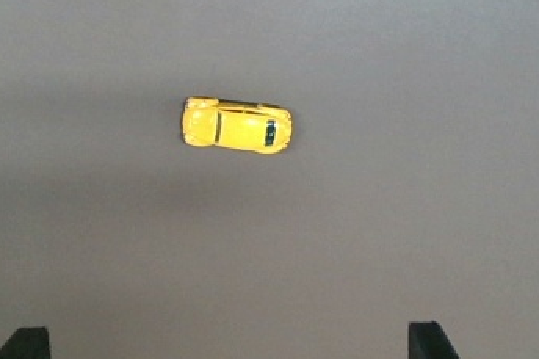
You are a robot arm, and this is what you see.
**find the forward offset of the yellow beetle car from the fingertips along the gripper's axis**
16.1 in

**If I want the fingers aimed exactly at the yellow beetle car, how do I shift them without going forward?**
left: 1.0 in and up: 0.0 in

